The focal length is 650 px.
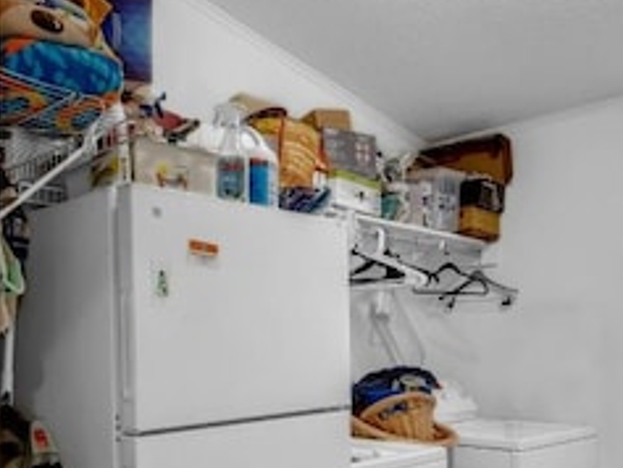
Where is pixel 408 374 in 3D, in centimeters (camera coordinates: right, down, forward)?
(38, 61, 285)

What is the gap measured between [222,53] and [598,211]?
1952 mm

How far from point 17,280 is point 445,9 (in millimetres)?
1863

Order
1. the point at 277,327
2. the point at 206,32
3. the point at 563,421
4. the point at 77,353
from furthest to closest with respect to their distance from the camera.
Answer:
the point at 563,421
the point at 206,32
the point at 277,327
the point at 77,353

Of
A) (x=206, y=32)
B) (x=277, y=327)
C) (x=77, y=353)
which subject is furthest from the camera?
(x=206, y=32)

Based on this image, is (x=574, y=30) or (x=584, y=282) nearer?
(x=574, y=30)

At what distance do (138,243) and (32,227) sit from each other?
13.1 inches

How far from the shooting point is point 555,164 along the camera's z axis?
359cm

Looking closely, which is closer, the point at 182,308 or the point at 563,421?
the point at 182,308

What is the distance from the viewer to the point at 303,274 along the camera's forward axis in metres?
1.69

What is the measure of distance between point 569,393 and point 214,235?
2468 millimetres

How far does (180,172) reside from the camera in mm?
1497

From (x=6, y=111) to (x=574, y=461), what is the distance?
8.75 feet

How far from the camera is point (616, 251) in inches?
133

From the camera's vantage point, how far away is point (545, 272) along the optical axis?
3.51 meters

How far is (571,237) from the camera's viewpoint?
3477mm

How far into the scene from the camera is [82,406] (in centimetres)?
127

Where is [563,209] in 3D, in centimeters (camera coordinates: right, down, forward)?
(113, -7, 352)

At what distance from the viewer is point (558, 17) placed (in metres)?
2.71

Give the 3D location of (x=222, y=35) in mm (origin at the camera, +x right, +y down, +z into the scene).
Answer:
(-350, -684, 2471)

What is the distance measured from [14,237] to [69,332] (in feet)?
0.94

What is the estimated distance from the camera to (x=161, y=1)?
2.22 m

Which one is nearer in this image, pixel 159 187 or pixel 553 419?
pixel 159 187
